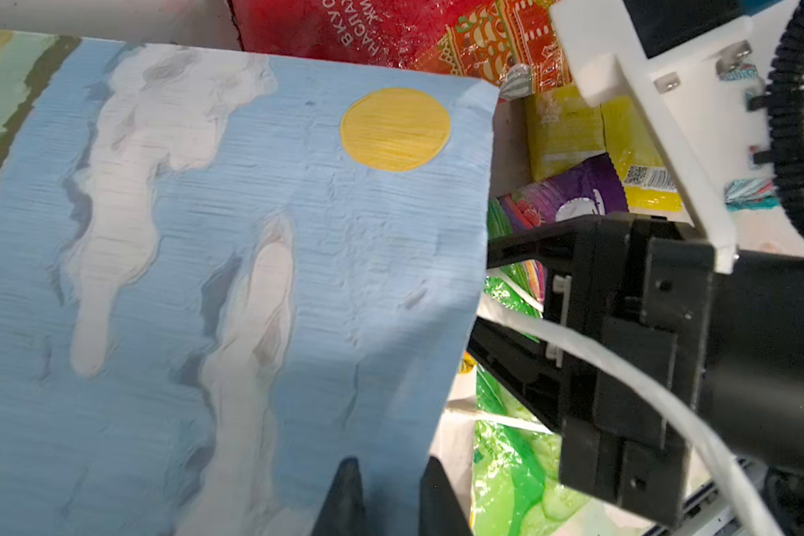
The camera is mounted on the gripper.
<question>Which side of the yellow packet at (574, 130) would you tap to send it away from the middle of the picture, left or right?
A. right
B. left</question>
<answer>B.</answer>
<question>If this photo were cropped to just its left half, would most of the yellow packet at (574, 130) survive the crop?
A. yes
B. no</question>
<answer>B.</answer>
